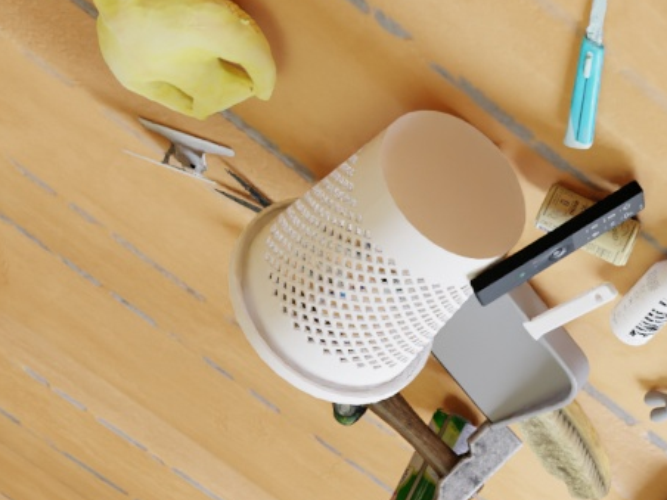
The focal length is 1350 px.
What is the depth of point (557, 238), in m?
1.034
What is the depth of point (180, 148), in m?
1.231
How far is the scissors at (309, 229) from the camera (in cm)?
128.7
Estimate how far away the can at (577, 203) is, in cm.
108.0
